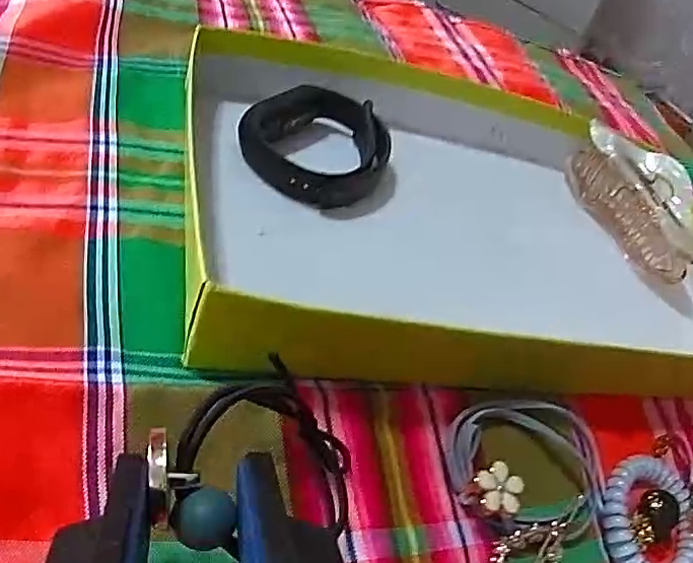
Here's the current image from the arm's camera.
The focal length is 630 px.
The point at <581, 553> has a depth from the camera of 17.9 cm.
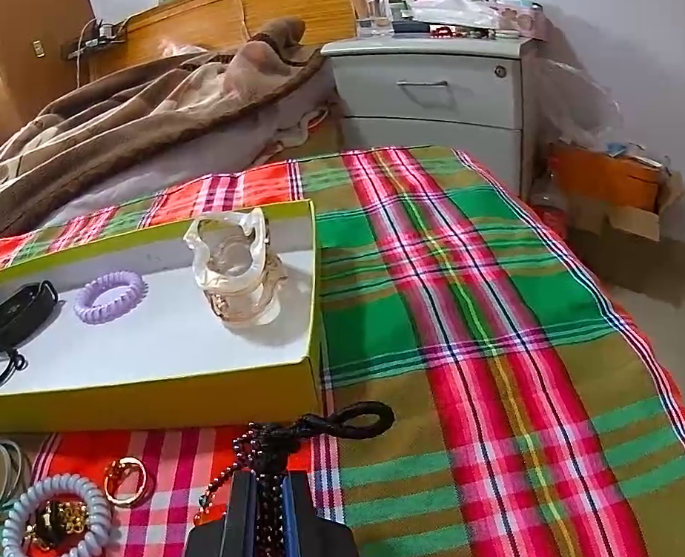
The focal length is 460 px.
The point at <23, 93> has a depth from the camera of 154.9 cm.
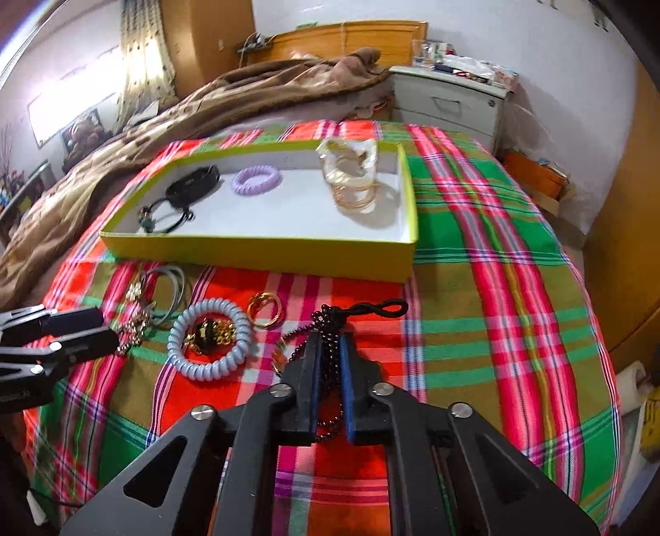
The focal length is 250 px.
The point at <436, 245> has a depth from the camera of 16.8 cm.
